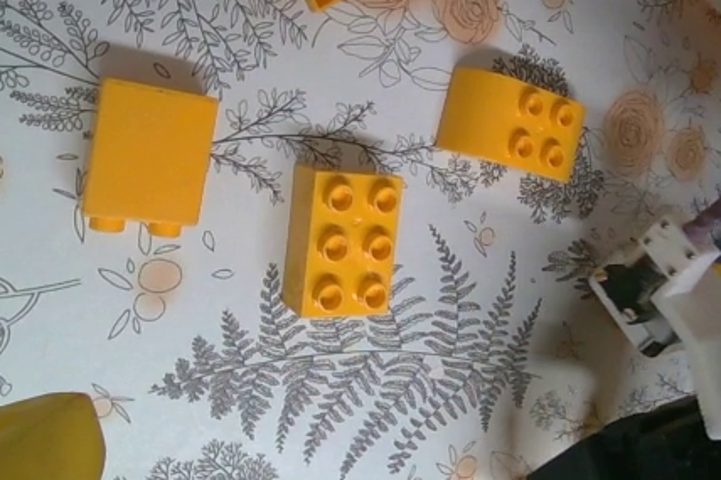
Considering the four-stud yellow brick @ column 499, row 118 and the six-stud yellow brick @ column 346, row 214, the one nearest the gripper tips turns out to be the six-stud yellow brick.
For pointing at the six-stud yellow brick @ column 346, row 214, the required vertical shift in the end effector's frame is down.
